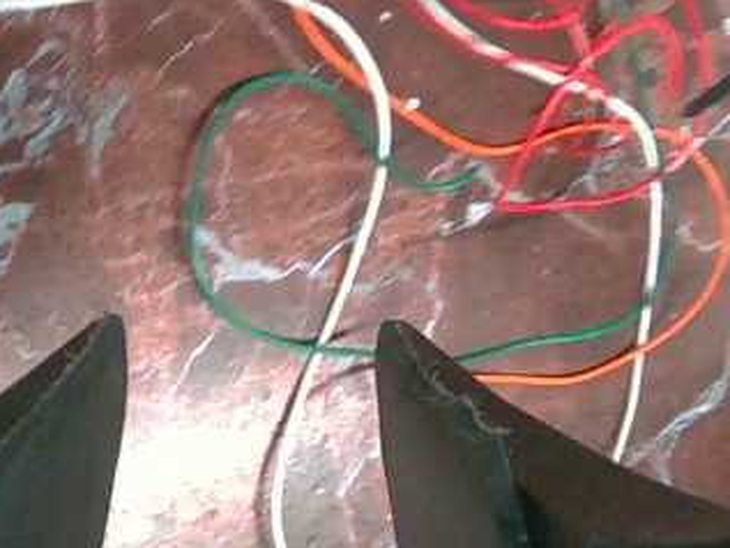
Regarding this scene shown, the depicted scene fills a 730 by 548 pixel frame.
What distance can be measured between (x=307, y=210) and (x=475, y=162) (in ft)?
0.187

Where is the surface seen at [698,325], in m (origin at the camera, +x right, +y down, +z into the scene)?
(0.114, 0.017, 0.326)

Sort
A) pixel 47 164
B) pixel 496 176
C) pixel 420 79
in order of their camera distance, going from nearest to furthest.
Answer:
1. pixel 47 164
2. pixel 420 79
3. pixel 496 176

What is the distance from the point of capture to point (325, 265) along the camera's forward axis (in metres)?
0.232

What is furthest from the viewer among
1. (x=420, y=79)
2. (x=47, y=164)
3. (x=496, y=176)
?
(x=496, y=176)

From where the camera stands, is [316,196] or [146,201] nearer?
[146,201]

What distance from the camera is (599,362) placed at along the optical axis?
29.9 centimetres

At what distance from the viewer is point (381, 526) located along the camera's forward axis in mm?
254

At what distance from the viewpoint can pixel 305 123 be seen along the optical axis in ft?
0.734

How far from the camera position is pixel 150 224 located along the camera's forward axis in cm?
20.3

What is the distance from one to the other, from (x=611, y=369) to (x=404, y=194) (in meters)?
0.103

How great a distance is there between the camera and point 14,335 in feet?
0.616

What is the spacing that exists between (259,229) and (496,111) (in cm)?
8.3

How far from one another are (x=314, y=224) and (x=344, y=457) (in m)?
0.063

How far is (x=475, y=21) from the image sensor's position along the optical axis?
9.91 inches

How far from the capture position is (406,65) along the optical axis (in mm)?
240

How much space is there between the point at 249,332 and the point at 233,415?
21 millimetres

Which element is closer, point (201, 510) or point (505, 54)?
point (201, 510)

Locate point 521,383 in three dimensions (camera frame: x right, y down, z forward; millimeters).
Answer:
(46, 32, 279)

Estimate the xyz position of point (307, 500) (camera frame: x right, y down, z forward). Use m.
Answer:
(-0.016, 0.059, 0.239)

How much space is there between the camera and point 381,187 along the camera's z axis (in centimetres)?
23.8

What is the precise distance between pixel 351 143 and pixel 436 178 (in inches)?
1.18

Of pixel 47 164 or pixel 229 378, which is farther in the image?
pixel 229 378
